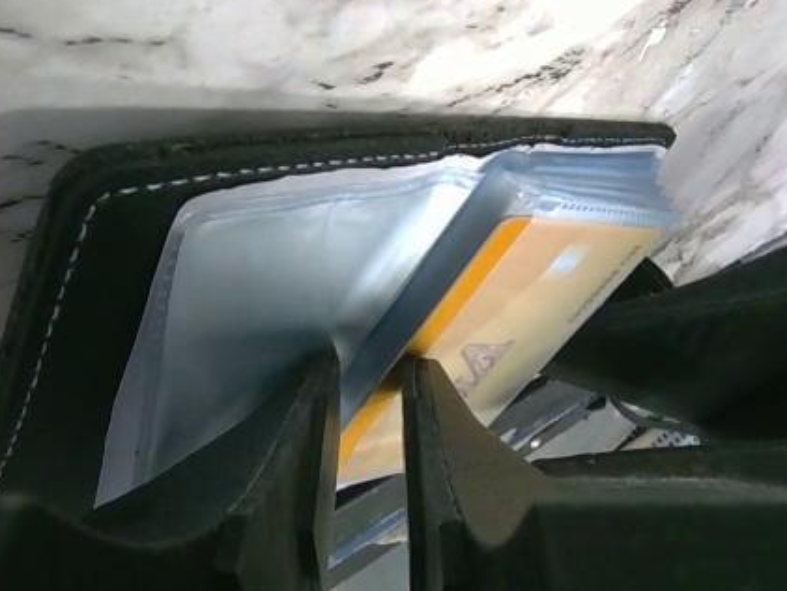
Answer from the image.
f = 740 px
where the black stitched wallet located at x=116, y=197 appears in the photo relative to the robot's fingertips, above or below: above
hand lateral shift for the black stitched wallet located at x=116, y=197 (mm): 21 left
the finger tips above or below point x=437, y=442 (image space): above
